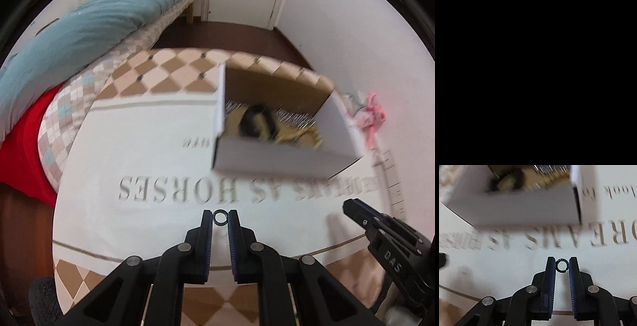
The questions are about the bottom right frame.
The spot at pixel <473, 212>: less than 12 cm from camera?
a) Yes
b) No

b

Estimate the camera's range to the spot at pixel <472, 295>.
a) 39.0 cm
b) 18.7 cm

b

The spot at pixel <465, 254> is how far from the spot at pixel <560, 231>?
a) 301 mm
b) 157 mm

b

